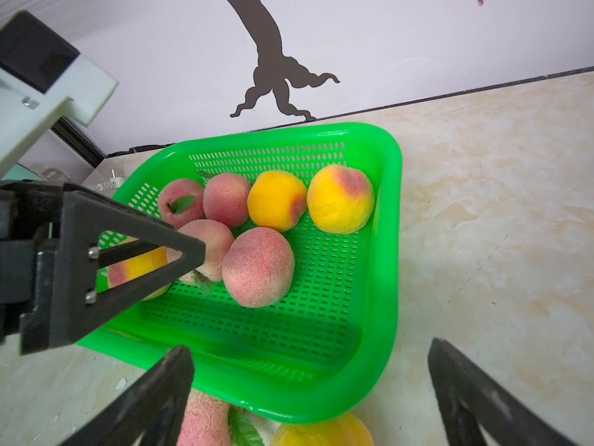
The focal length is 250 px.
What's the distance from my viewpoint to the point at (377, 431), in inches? 8.0 inches.
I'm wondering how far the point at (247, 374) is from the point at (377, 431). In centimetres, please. 11.9 centimetres.
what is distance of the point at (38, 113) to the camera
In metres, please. 0.136 metres.
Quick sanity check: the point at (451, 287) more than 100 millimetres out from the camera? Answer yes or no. Yes.
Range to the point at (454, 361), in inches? 3.1 inches.
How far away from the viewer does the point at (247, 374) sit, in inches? 6.9 inches.
